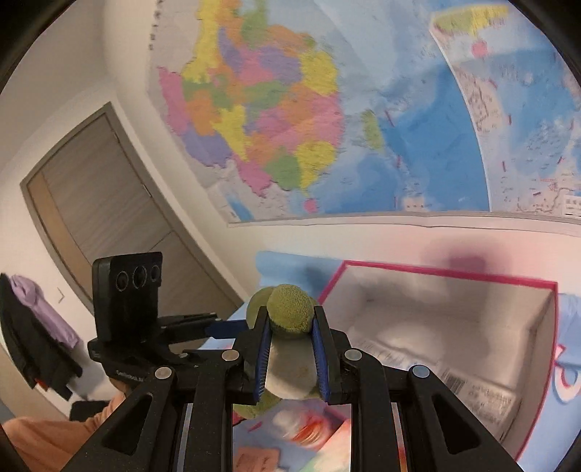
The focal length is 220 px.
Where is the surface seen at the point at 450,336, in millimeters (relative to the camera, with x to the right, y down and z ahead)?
(196, 102, 215)

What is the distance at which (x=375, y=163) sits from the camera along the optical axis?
22.2 cm

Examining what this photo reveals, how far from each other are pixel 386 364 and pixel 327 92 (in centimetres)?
31.9

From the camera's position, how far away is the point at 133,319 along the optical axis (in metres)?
0.160

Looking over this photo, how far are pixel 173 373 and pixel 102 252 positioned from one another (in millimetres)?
1490

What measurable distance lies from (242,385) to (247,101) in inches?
14.11

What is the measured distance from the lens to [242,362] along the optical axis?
7.2 cm

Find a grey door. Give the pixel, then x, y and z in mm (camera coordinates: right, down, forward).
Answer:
(101,217), at (-1182, -230, 1003)

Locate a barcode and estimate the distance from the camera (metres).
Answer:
(450,378), 0.174 metres

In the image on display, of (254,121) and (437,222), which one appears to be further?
(254,121)

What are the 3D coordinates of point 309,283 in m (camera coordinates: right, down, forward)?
(0.037, 0.062, 0.474)

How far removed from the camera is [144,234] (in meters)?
1.196

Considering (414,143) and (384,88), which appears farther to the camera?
(414,143)

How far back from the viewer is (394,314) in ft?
0.969

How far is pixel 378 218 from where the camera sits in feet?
0.905

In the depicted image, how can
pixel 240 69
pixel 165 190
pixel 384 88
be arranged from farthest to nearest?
pixel 165 190
pixel 240 69
pixel 384 88

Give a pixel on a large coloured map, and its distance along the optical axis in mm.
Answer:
[326, 108], 211 mm

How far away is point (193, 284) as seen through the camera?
4.580ft

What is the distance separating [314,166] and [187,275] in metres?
1.329

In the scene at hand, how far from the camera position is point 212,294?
1481 millimetres
